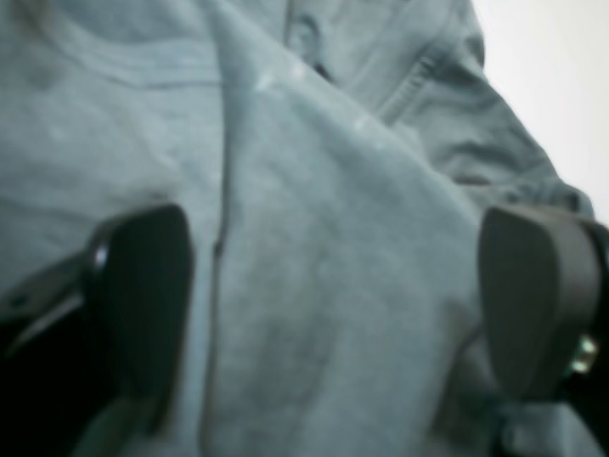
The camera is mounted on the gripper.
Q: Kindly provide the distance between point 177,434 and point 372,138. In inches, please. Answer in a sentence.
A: Point 177,434 and point 372,138 are 4.3 inches apart.
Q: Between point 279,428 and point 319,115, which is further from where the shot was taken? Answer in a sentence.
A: Between point 279,428 and point 319,115, the one that lies farther from the camera is point 319,115.
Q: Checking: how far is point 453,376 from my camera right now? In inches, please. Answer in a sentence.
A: Point 453,376 is at a depth of 6.1 inches.
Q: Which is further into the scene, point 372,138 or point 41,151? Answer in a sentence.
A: In terms of distance to the camera, between point 372,138 and point 41,151 the larger belongs to point 372,138.
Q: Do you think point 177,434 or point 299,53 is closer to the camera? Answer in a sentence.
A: Looking at point 177,434 and point 299,53, the camera sits closer to point 177,434.
